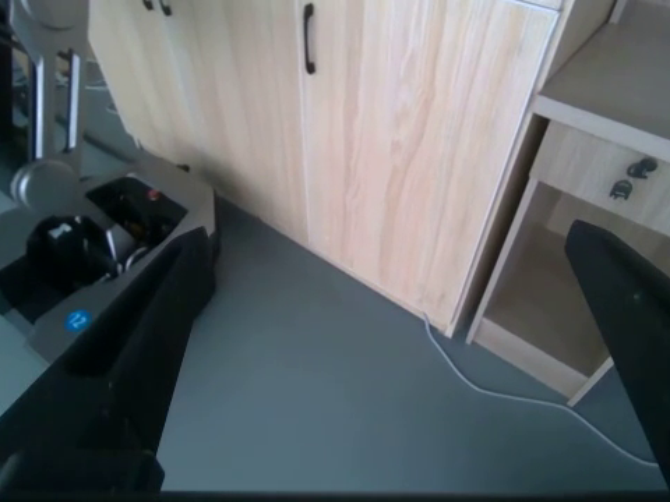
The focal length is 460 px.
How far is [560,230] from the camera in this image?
1.144 m

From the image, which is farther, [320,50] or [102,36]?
[102,36]

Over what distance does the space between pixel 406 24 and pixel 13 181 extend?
0.689 meters

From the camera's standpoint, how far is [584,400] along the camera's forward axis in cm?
102.3

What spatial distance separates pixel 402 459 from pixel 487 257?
45.2cm

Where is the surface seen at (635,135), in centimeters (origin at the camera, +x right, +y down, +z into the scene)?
(38.9, -14.8, 58.7)

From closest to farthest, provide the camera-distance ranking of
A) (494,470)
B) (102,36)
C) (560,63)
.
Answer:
1. (560,63)
2. (494,470)
3. (102,36)

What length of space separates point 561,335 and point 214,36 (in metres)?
0.965

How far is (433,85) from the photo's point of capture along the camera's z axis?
71.9 centimetres

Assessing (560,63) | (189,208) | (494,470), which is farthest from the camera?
(189,208)

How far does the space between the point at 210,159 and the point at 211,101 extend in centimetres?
20.0

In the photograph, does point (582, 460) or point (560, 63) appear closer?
point (560, 63)

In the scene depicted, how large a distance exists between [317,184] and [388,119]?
27.6 cm

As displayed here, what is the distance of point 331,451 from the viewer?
961mm

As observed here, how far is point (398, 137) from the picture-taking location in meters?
0.817

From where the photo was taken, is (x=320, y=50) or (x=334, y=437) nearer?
(x=320, y=50)

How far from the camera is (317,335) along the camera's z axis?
1120 millimetres

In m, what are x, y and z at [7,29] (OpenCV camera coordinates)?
(-0.505, -0.342, 0.734)

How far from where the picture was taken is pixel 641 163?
60.8 cm

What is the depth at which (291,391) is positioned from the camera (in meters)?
1.038

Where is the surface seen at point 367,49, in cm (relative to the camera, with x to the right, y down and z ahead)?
(5.6, -32.5, 75.0)

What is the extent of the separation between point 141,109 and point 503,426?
1231mm

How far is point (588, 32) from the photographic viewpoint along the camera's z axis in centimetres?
71.3
